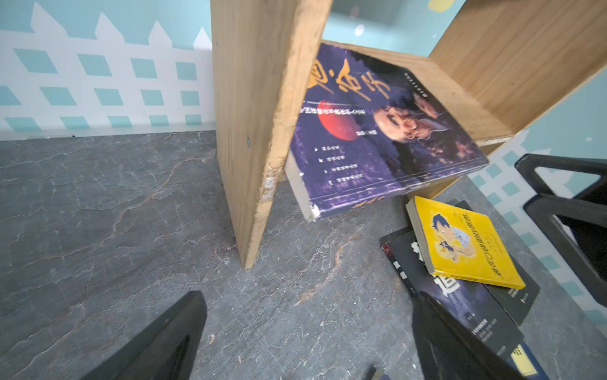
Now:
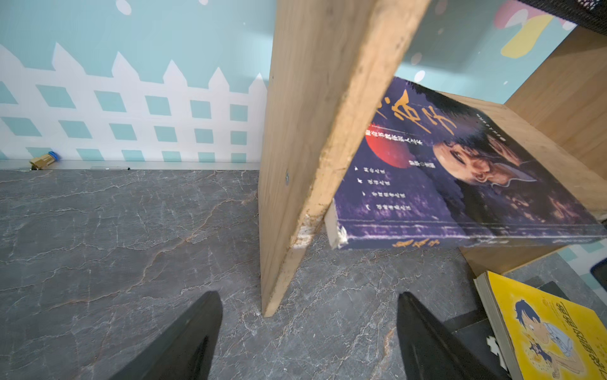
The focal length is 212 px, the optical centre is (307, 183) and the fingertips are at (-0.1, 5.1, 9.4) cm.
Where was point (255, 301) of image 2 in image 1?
[225, 240]
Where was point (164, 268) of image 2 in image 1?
[133, 222]
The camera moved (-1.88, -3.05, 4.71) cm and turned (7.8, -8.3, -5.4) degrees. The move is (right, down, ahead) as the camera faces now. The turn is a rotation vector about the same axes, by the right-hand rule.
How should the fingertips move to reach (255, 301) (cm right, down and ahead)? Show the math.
Match in image 1: (225, 240)
Lens distortion: small, but non-square pixels can throw off triangulation
Depth ≈ 27.6 cm
Right of the camera ≈ -6.8 cm
Down from the camera ≈ 14.4 cm
From the fingertips = (right, down, depth) - fingertips = (-6.8, 14.4, 27.6) - (-0.1, 5.1, 9.4) = (-6.7, 9.3, 18.2) cm
Between the fingers? no
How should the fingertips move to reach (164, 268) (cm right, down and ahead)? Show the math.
Match in image 1: (133, 222)
Lens distortion: small, but non-square pixels can throw off triangulation
Depth ≈ 27.5 cm
Right of the camera ≈ -18.6 cm
Down from the camera ≈ 10.2 cm
From the fingertips = (right, down, depth) - fingertips = (-18.6, 10.2, 27.5) - (-0.1, 5.1, 9.4) = (-18.5, 5.1, 18.1) cm
Between the fingers? no
